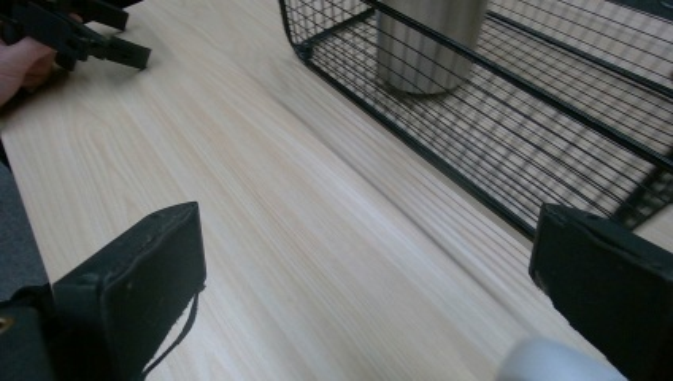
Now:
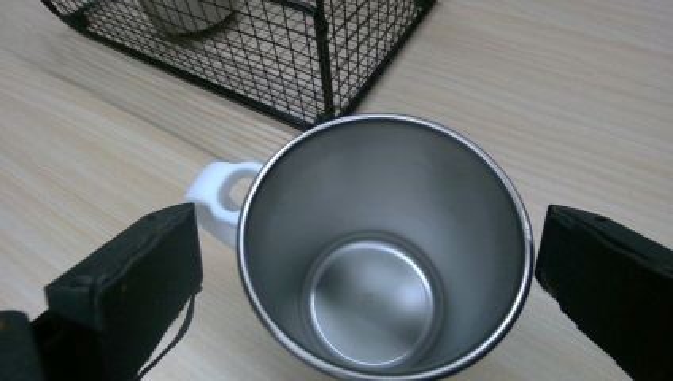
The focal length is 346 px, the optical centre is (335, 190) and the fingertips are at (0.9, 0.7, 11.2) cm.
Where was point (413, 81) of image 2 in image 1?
out of view
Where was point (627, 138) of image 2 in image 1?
out of view
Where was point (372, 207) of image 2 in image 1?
out of view
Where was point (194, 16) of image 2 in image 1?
[428, 78]
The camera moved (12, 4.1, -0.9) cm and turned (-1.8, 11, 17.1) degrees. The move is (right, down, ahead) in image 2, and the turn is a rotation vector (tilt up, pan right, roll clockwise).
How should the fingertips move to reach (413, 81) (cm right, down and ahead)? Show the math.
Match in image 1: out of view, so can't triangulate
Depth ≈ 27.6 cm
Right of the camera = (x - centre x) × depth / focal length = (413 - 335) × 27.6 / 346 = 6.2 cm
Down from the camera = (y - centre y) × depth / focal length = (81 - 190) × 27.6 / 346 = -8.7 cm
From the fingertips = (right, down, depth) - fingertips = (6.2, -8.7, 27.6) - (0.9, 0.7, 11.2) = (5.3, -9.4, 16.4) cm
Would closing now pinch that exact spot? no
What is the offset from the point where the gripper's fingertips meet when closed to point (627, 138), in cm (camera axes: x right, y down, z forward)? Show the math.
Match in image 1: out of view, so can't triangulate
Depth ≈ 23.5 cm
Right of the camera ≈ 20.0 cm
Down from the camera ≈ -3.5 cm
From the fingertips = (right, down, depth) - fingertips = (20.0, -3.5, 23.5) - (0.9, 0.7, 11.2) = (19.1, -4.2, 12.3) cm
Would closing now pinch that exact spot? no
